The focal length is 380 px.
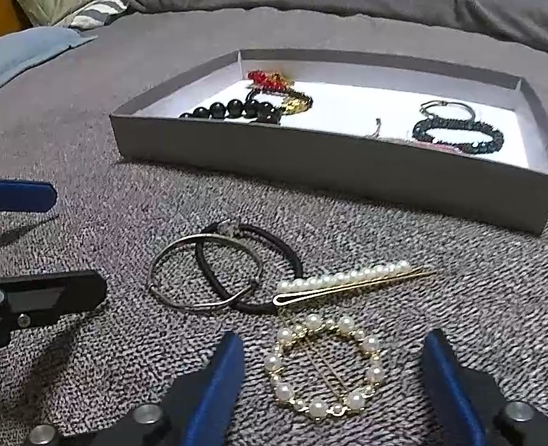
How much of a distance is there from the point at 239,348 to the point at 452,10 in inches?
29.97

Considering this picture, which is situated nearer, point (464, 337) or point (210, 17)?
point (464, 337)

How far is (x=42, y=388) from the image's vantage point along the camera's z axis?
0.405ft

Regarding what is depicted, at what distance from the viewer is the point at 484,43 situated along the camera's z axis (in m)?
0.53

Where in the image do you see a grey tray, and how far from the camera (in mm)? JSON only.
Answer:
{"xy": [334, 163], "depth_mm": 195}

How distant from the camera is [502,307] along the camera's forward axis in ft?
0.42

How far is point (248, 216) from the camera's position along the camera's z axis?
0.635ft

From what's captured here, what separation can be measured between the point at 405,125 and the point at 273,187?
127 mm

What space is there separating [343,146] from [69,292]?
0.468 feet

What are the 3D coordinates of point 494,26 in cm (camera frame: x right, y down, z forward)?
(40.4, -39.0, 56.7)

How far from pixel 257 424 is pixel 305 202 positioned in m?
0.12

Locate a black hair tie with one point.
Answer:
(267, 267)

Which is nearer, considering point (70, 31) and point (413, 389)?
point (413, 389)

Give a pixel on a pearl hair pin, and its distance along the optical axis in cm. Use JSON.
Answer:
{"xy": [347, 277], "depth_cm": 14.7}

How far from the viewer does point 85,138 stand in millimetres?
320

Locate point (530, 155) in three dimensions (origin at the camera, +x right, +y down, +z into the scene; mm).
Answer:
(173, -49, 214)

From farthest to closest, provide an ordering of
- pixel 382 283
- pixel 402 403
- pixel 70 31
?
pixel 70 31, pixel 382 283, pixel 402 403

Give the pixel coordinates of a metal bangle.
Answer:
(205, 273)

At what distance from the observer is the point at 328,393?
11.3 centimetres

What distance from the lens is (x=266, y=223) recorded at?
188 mm

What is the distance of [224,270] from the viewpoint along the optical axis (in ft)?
0.54

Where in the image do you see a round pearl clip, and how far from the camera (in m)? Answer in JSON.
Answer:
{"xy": [326, 372], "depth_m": 0.120}
